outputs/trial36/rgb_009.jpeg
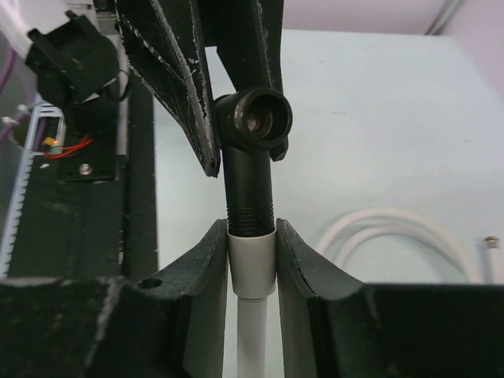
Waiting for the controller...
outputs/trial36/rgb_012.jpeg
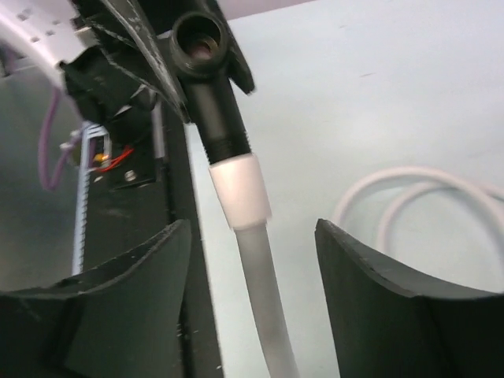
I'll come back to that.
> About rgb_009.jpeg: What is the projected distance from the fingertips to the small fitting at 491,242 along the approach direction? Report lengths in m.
0.130
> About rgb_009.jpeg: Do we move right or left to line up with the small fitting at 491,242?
right
